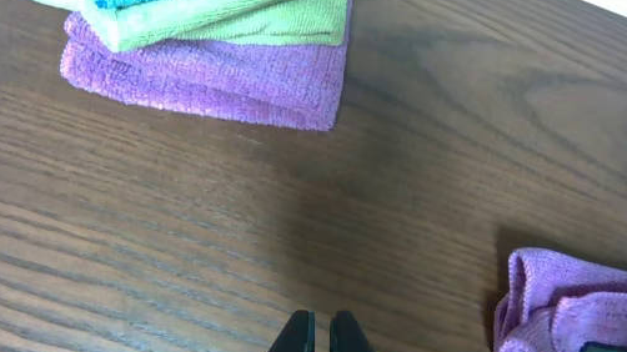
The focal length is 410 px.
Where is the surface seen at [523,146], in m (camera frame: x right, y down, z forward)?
(0.142, -0.020, 0.270)

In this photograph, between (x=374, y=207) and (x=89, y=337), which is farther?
(x=374, y=207)

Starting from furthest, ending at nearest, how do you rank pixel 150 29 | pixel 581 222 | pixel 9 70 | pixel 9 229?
1. pixel 581 222
2. pixel 9 70
3. pixel 9 229
4. pixel 150 29

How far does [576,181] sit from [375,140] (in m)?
0.141

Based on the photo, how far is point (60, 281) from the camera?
20.7 centimetres

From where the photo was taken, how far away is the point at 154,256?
21.7 centimetres

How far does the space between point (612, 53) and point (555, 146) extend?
0.337 ft

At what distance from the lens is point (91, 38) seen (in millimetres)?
219

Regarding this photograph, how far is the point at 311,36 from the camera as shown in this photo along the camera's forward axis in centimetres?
23.3

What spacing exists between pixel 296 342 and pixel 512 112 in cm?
25.6

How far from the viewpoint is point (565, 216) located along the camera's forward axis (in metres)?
0.259

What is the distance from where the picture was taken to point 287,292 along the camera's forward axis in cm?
22.1

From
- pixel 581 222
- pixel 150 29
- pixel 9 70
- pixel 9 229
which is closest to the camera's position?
pixel 150 29

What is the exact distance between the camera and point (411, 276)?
0.766 ft

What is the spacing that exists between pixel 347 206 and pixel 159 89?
126 millimetres

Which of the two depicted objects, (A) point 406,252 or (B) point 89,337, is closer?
(B) point 89,337

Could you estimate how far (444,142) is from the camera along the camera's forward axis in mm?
262

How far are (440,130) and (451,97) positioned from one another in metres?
0.026

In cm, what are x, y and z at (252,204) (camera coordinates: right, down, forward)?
(-3.4, 1.6, 23.3)

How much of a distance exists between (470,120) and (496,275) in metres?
0.101

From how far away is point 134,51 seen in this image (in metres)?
0.220

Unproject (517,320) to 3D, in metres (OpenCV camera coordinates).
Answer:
(0.111, 0.079, 0.215)

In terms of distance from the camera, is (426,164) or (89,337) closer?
(89,337)
